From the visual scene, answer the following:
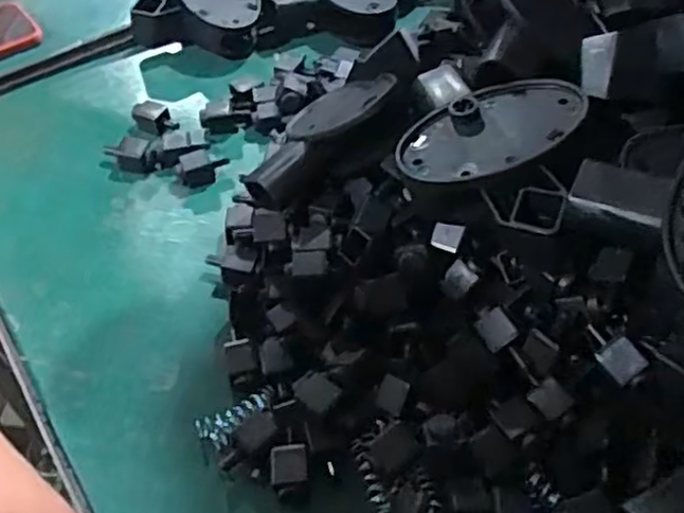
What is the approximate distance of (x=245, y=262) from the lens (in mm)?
435

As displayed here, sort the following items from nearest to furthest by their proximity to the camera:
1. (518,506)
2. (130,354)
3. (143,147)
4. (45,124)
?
1. (518,506)
2. (130,354)
3. (143,147)
4. (45,124)

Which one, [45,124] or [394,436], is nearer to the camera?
[394,436]

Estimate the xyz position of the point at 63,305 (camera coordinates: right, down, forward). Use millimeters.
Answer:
(-172, 30, 442)

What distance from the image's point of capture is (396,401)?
356 mm

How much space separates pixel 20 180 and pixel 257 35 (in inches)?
9.17

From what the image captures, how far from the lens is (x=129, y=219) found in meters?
0.483

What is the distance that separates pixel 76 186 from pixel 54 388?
16.3cm

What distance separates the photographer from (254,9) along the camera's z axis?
22.89 inches

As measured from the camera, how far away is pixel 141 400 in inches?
15.57

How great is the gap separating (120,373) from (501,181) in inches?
9.24

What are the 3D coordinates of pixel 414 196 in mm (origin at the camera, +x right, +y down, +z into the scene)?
(39, -32, 381)

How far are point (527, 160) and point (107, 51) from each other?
1.318ft

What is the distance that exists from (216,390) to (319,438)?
0.066 metres

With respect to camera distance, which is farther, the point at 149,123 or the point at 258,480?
the point at 149,123

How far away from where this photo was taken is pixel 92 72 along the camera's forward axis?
595mm

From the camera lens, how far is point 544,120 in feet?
1.189

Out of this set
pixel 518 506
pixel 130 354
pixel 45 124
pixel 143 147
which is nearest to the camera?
pixel 518 506

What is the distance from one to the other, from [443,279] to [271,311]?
99 millimetres

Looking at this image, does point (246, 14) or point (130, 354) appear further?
point (246, 14)

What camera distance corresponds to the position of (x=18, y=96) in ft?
1.899

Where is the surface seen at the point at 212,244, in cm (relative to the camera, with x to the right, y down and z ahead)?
(-8.4, -0.8, 46.6)

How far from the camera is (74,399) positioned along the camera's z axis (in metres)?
0.397
